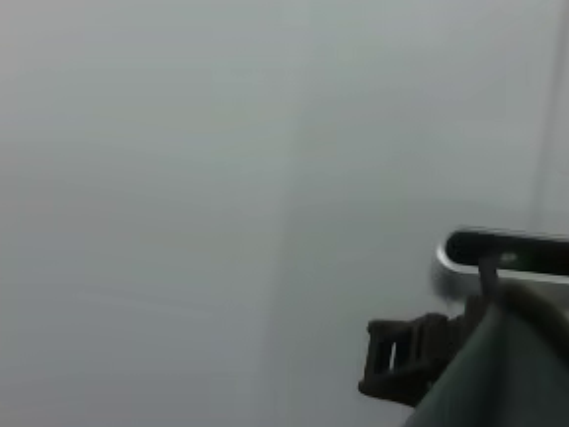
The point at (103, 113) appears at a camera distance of 84.5 cm.
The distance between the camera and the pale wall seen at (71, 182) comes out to 84.4 cm.
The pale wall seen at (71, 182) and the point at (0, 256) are 7.3 cm apart.
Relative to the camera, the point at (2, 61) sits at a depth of 82.6 cm.
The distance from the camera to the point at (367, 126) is 89.3 cm.
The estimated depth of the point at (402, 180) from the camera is 90.5 cm.
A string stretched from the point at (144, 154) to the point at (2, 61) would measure 11.9 cm.
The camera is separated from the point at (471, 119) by 91.8 cm.
